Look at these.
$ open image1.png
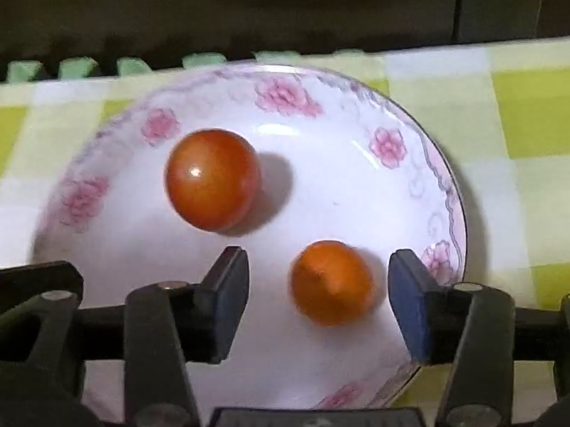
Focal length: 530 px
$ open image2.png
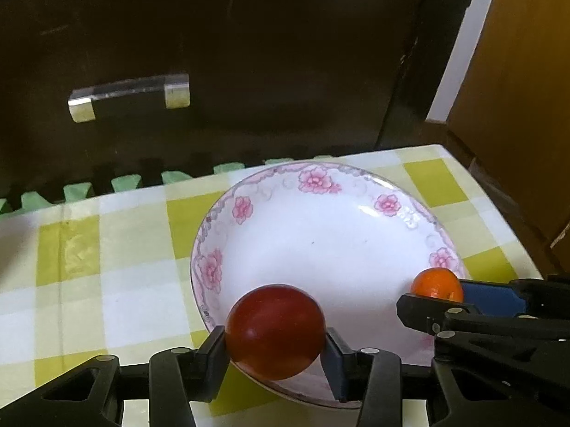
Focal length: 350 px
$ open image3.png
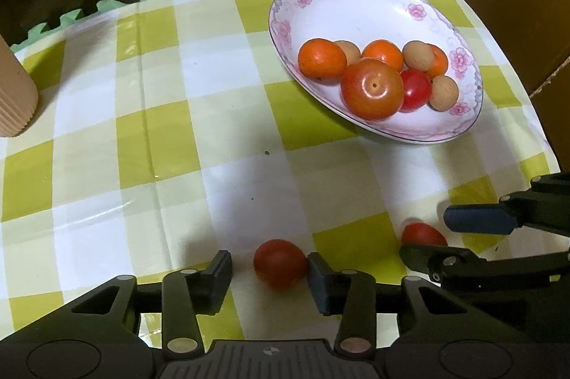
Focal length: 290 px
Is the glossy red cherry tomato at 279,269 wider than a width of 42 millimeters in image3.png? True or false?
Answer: False.
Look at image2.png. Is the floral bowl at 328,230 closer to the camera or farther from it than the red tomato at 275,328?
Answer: Farther.
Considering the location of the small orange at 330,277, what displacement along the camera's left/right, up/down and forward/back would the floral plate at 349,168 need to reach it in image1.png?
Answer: Left: 10 millimeters / down: 37 millimeters / back: 52 millimeters.
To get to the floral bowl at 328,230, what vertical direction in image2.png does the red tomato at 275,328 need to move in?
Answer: Up.
